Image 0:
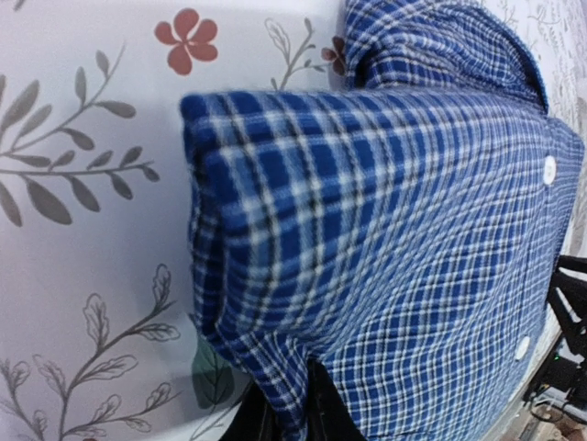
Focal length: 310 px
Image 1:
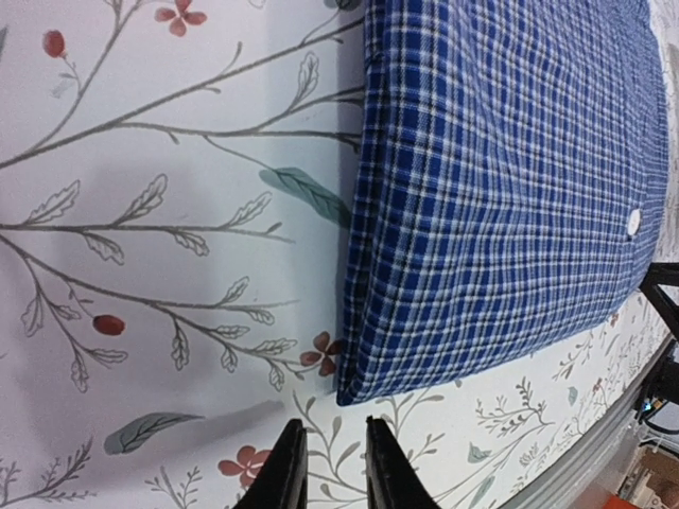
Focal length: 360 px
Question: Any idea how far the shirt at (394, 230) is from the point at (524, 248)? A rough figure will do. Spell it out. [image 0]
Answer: Ten centimetres.

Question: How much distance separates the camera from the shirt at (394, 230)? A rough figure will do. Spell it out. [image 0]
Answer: Seven centimetres.

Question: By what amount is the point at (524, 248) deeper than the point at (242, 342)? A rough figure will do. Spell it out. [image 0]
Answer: Five centimetres.

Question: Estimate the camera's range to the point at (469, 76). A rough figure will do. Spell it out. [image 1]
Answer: Eight centimetres.

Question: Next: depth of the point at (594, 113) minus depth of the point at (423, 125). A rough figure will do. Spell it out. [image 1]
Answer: Four centimetres.

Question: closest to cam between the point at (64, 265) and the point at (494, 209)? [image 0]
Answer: The point at (64, 265).

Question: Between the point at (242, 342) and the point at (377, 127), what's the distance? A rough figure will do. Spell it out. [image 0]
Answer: Five centimetres.

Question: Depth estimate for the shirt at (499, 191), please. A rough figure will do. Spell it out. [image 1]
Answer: Nine centimetres.

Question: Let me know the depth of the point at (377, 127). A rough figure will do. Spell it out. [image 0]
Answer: Six centimetres.

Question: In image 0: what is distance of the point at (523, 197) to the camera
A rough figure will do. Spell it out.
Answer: Eleven centimetres.

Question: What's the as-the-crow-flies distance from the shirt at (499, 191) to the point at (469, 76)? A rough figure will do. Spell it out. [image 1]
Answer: Three centimetres.

